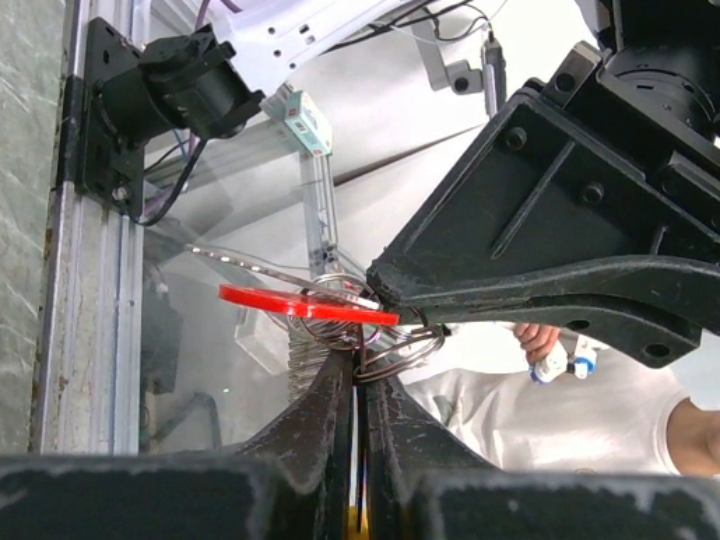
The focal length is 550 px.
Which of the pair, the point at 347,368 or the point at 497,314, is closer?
the point at 347,368

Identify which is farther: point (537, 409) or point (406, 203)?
point (406, 203)

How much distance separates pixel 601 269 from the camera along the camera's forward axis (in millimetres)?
151

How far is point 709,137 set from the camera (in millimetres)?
198

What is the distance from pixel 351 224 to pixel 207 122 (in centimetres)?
126.7

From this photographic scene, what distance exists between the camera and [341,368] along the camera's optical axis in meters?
0.120

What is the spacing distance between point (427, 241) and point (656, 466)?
3.397 ft

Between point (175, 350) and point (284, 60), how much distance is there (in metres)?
0.290

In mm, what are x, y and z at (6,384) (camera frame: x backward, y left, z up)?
(-367, 239, -77)

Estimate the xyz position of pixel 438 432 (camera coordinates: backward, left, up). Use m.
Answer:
(-0.089, -0.013, -0.027)

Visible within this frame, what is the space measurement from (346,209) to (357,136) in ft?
1.125

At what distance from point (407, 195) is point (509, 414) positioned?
0.768m

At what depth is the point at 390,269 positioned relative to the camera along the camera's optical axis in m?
0.141

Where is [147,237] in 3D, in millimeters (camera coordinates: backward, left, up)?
(-556, 214, 33)

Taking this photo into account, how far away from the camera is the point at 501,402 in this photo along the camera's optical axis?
3.672 feet

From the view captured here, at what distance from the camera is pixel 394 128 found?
1342mm

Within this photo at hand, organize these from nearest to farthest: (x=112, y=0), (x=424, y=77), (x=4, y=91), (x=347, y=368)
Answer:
(x=347, y=368), (x=4, y=91), (x=112, y=0), (x=424, y=77)

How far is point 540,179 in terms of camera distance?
0.549 feet

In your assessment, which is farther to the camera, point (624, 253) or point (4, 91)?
point (4, 91)

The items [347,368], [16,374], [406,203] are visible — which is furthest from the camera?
[406,203]

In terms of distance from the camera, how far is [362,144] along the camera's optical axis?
138.1 centimetres

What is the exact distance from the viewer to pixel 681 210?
157mm

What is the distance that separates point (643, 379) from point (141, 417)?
0.926 m
